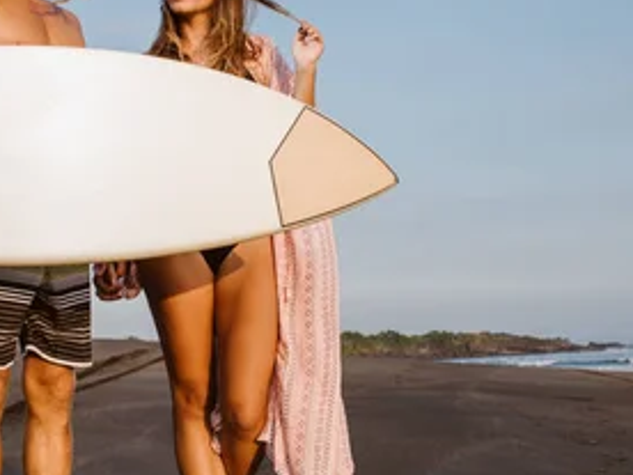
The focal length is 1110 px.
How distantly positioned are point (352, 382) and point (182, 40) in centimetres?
532

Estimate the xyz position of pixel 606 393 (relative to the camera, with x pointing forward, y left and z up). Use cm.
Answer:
(769, -196, -106)

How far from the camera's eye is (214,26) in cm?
294

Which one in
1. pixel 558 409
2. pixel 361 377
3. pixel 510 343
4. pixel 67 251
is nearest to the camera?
pixel 67 251

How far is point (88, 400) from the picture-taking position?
6318 mm

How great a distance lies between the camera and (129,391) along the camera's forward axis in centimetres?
672

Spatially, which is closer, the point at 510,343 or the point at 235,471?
the point at 235,471

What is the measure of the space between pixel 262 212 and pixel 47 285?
573mm

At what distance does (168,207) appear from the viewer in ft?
9.20

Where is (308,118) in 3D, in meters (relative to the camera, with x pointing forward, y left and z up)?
(3.01, 0.02, 0.32)

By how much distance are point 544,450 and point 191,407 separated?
2.73 metres

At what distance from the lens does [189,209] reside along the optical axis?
2.80 meters

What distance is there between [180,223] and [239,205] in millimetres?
170

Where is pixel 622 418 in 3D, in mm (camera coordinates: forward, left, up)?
(6382, -1718, -1020)

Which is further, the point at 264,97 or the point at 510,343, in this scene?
the point at 510,343

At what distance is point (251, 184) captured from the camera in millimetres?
2890

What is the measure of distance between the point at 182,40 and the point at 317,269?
72cm

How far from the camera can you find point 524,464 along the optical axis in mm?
4710

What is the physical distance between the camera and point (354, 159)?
10.1 feet

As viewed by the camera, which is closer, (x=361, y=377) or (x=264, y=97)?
(x=264, y=97)

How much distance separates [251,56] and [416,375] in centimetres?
575

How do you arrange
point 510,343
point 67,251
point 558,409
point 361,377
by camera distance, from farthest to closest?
point 510,343, point 361,377, point 558,409, point 67,251

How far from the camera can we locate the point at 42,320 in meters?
2.67
